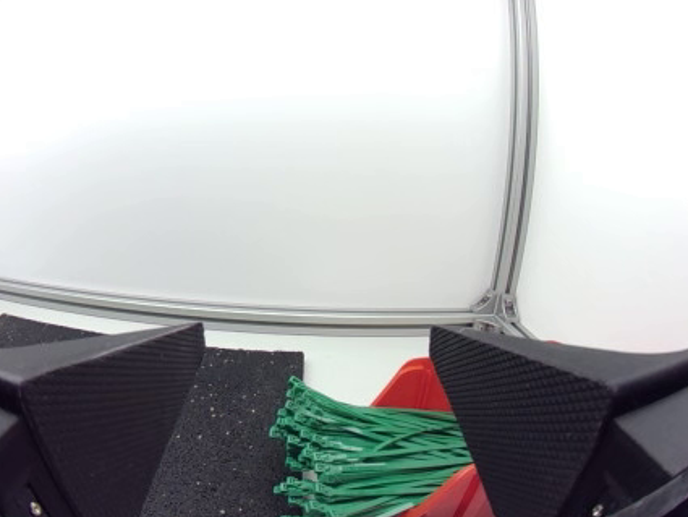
Depth comparison of the spot at pixel (541, 234) and the spot at pixel (316, 393): the farther is the spot at pixel (541, 234).
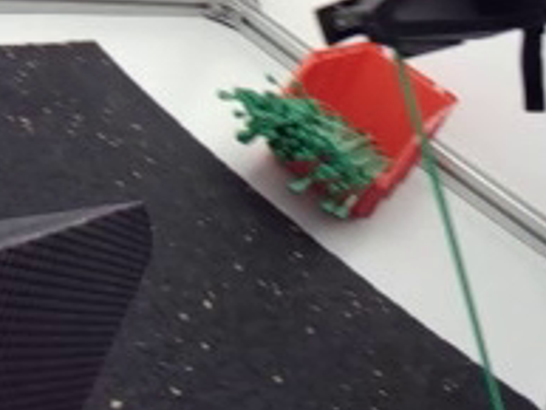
Depth comparison of the spot at pixel (346, 24) and the spot at pixel (120, 91): the farther is the spot at pixel (120, 91).
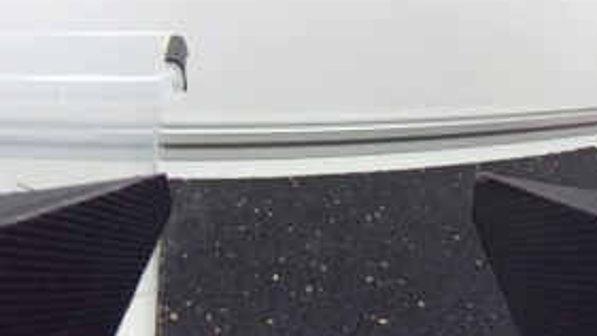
Depth comparison of the spot at pixel (117, 309) and the spot at pixel (468, 256): the farther is the spot at pixel (468, 256).
